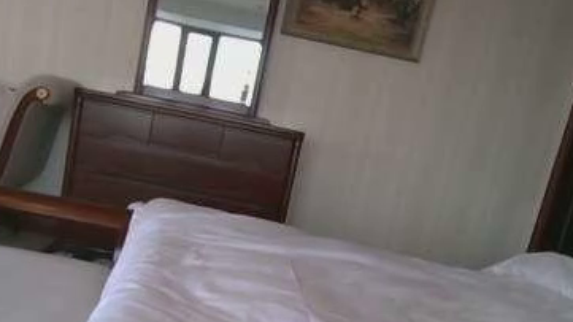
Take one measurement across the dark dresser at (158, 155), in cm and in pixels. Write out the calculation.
Actual size ~ 112.0 cm
Opposite edges: (70, 141), (292, 178)
Size in pixels = sqrt((292 - 70)**2 + (178 - 141)**2) = 225 px
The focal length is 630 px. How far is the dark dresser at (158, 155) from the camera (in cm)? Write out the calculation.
Distance from the camera = focal length * actual size / size in pixels = 630 * 112.0 / 225 = 313.6 cm
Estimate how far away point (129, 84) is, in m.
3.50
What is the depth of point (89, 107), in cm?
305.5
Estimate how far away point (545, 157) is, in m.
3.66
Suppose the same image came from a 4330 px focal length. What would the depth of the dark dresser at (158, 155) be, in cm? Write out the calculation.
Distance from the camera = focal length * actual size / size in pixels = 4330 * 112.0 / 225 = 2155.4 cm
